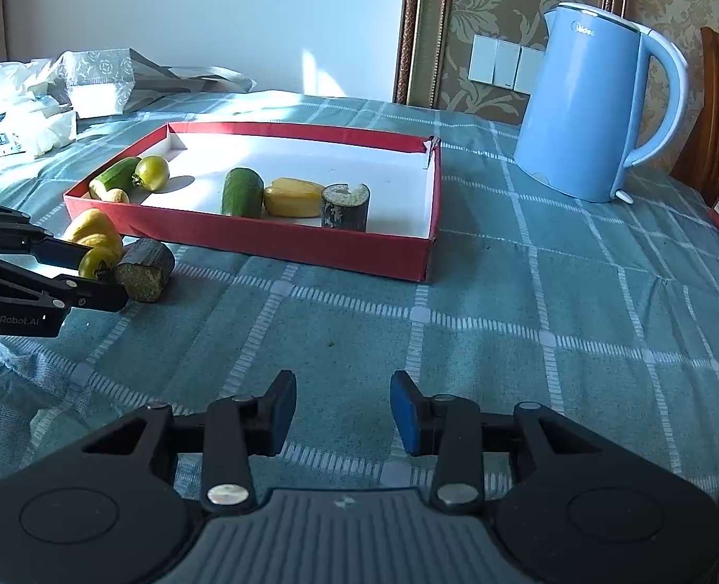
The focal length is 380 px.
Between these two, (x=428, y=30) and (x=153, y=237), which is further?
(x=428, y=30)

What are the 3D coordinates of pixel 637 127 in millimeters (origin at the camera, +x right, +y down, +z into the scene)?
(330, -191, 344)

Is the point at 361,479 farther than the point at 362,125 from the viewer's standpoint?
No

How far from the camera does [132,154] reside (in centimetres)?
34.9

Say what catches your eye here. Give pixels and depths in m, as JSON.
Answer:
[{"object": "tomato", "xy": [96, 263], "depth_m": 0.217}, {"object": "tray", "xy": [295, 247], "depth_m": 0.259}]

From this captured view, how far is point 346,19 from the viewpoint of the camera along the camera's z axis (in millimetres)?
638

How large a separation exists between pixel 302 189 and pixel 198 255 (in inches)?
3.78

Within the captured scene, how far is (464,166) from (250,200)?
263 millimetres

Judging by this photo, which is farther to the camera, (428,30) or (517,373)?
(428,30)

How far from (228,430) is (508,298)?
9.00 inches

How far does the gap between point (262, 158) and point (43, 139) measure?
1.222ft

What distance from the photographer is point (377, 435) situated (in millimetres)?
180

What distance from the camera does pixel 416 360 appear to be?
0.216m

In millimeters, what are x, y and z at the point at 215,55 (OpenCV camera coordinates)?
(-321, -534, 722)

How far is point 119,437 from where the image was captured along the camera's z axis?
6.9 cm

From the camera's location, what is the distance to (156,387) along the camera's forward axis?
18.4 centimetres

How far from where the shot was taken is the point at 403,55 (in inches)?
23.62

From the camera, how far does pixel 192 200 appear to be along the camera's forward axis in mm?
321
